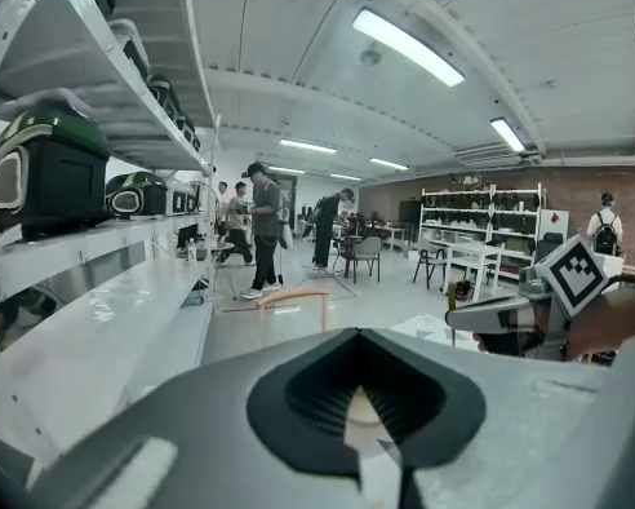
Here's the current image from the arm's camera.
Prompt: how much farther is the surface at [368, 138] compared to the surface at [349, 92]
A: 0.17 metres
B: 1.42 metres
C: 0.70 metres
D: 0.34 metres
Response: B

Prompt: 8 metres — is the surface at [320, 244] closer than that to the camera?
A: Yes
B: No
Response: A

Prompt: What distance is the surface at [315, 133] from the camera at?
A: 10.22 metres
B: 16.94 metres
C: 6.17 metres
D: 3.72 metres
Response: D

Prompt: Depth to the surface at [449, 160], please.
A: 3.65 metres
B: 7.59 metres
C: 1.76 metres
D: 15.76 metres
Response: A

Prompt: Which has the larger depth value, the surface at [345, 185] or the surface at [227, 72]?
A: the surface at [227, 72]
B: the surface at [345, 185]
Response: B

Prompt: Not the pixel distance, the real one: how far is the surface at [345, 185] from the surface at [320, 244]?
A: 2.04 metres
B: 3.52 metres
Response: A

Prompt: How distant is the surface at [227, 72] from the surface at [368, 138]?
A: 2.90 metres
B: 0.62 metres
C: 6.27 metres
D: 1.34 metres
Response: A

